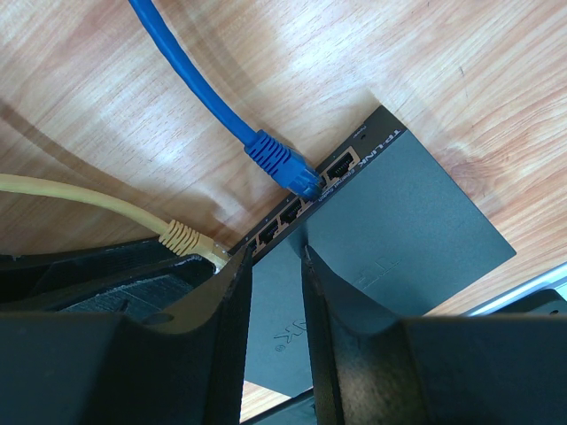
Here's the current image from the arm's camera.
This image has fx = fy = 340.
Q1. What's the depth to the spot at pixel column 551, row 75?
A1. 142 mm.

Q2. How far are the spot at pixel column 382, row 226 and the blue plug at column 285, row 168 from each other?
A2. 48 mm.

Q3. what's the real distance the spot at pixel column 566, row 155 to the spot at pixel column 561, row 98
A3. 33 mm.

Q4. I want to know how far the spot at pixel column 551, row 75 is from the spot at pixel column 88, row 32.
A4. 180 mm.

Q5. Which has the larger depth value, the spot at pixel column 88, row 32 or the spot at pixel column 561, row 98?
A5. The spot at pixel column 561, row 98.

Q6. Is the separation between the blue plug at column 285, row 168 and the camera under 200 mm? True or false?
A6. True.

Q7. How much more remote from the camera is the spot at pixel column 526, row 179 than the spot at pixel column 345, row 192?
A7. 40 mm.

